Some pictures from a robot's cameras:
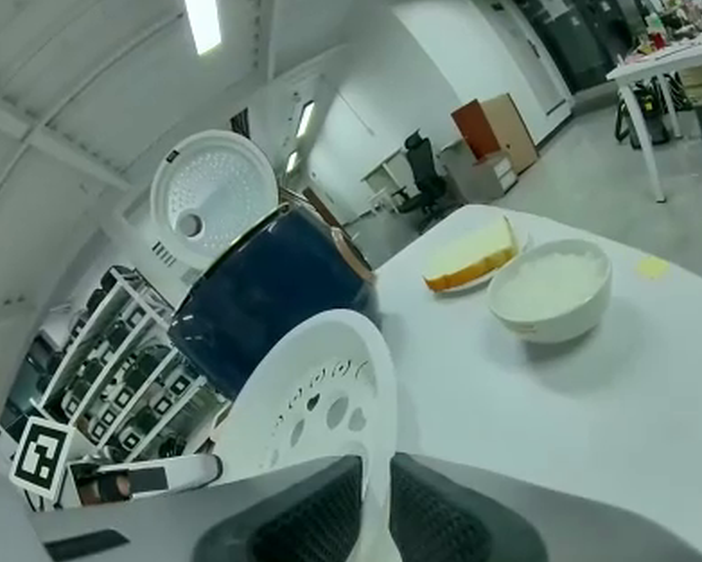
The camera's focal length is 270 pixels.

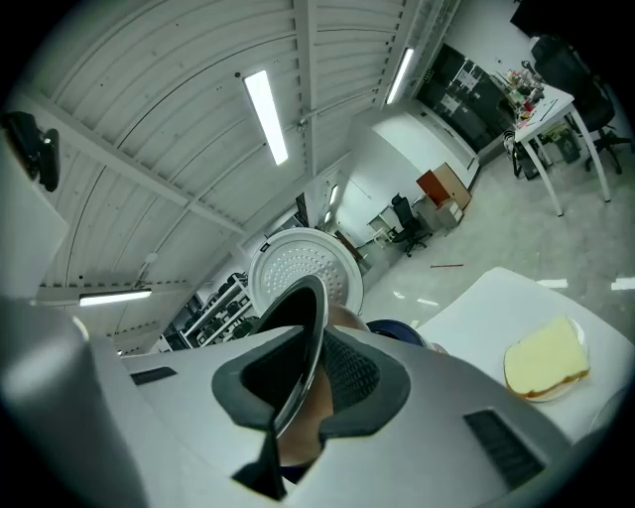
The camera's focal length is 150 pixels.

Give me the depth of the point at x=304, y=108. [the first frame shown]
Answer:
4.15 meters
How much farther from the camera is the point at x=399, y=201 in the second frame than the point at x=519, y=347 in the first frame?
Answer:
2.50 meters
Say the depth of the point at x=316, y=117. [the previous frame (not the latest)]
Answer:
4.76 meters
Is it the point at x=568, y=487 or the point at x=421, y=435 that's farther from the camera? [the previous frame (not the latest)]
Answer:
The point at x=421, y=435
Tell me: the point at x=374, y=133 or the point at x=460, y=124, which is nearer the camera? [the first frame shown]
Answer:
The point at x=460, y=124
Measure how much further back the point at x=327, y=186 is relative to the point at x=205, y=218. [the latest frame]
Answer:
2.18 meters
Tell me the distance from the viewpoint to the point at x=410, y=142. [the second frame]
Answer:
2.29 meters
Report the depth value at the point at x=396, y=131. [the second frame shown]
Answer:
2.32 meters
